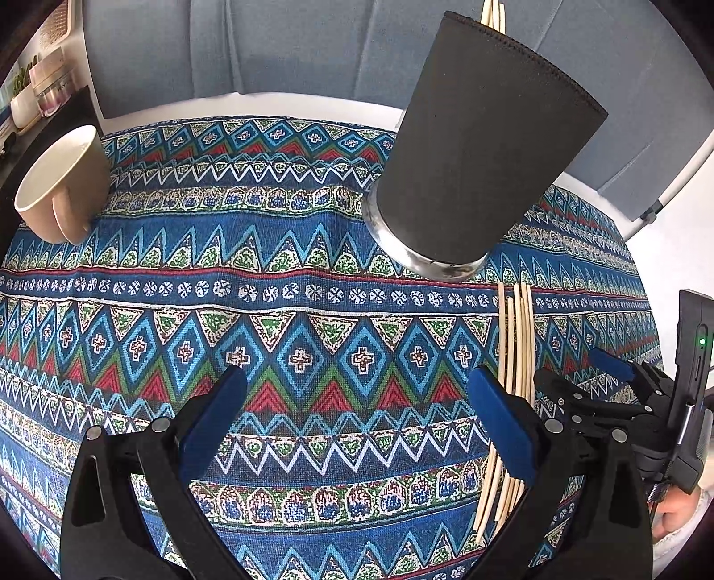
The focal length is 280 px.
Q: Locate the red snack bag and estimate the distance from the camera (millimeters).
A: The camera can't see the red snack bag from here.
